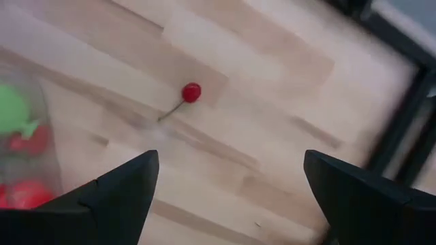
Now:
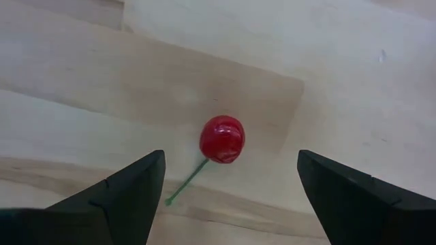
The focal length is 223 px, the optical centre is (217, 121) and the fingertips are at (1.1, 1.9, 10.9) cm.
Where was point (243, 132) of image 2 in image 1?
[201, 90]
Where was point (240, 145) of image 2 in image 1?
[199, 95]
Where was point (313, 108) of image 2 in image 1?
[232, 90]
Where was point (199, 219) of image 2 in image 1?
[171, 136]
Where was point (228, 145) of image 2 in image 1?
[194, 95]
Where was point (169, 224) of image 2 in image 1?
[155, 136]
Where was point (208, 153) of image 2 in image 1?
[185, 96]
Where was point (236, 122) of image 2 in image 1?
[199, 85]
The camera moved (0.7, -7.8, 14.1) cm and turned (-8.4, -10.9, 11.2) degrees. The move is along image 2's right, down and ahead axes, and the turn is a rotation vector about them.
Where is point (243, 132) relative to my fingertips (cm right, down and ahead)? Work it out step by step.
Same point in image 1: (201, 90)
Lens distortion: small
Corrected for the turn = (201, 90) rotated by (8.4, 10.9, -11.2) degrees = (234, 55)
Disparity in y = 55 - 132 = -77 px
Pixels from centre = 55 - 121 = -66 px
Depth = (focal length × move down - pixels from centre × move ahead) / disparity = (223 × (-7.8) - (-66) × 14.1) / (-77) = (-1739.4 - (-930.6)) / (-77) = -808.8 / (-77) = 10.5 cm
Right of the camera = (x - centre x) × depth / focal length = (243 - 217) × 10.5 / 223 = 1.2 cm
Down from the camera = (y - centre y) × depth / focal length = (132 - 121) × 10.5 / 223 = 0.5 cm
Offset = (right, down, depth) - fingertips = (1.2, 0.5, 10.5) - (1.1, 1.9, 10.9) = (0.1, -1.4, -0.4) cm
Is that point where the fingertips would close? maybe
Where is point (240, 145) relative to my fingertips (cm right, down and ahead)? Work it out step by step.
Same point in image 1: (199, 95)
Lens distortion: small
Corrected for the turn = (199, 95) rotated by (8.4, 10.9, -11.2) degrees = (233, 61)
Disparity in y = 61 - 145 = -84 px
Pixels from centre = 61 - 121 = -60 px
Depth = (focal length × move down - pixels from centre × move ahead) / disparity = (223 × (-7.8) - (-60) × 14.1) / (-84) = (-1739.4 - (-846)) / (-84) = -893.4 / (-84) = 10.6 cm
Right of the camera = (x - centre x) × depth / focal length = (240 - 217) × 10.6 / 223 = 1.1 cm
Down from the camera = (y - centre y) × depth / focal length = (145 - 121) × 10.6 / 223 = 1.1 cm
Offset = (right, down, depth) - fingertips = (1.1, 1.1, 10.6) - (1.1, 1.9, 10.9) = (0.0, -0.8, -0.3) cm
Is that point where the fingertips would close? yes
